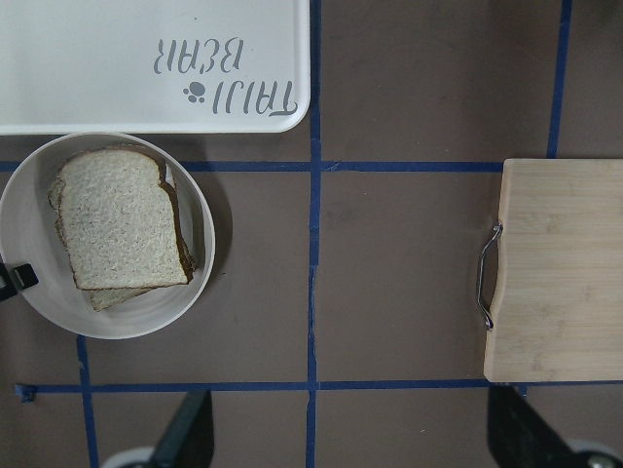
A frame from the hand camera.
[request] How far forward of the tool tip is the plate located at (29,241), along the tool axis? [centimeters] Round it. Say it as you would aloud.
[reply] Twenty-nine centimetres.
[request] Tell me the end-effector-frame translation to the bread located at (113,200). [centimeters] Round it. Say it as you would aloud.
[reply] Twenty centimetres left, six centimetres up and twenty-six centimetres forward.
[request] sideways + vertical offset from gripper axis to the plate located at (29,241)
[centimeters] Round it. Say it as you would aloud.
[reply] Twenty-nine centimetres left and two centimetres up.
